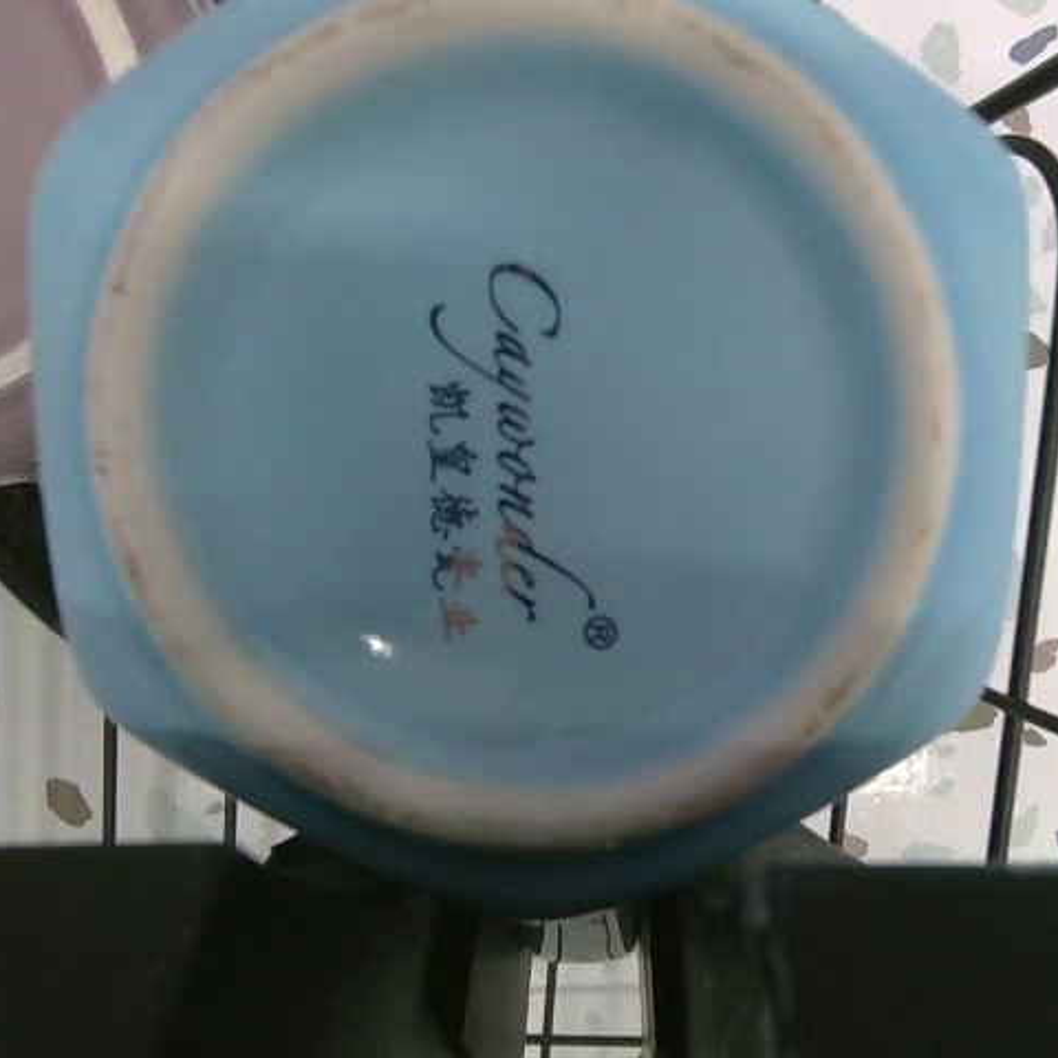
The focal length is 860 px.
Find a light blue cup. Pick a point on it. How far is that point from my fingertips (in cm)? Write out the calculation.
Where the fingertips would meet: pixel (590, 678), depth ≈ 14.8 cm
Light blue cup: pixel (527, 369), depth ≈ 6.5 cm
Forward = object depth - fingertip depth = 6.5 - 14.8 = -8.3 cm
Right of the fingertips ≈ 0.0 cm
Down from the fingertips ≈ -3.7 cm
Total distance = √(forward² + right² + down²) = √((-8.3)² + 0.0² + (-3.7)²) = 9.1 cm
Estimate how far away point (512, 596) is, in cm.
6.6
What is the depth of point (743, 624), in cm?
6.5
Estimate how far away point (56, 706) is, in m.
0.210
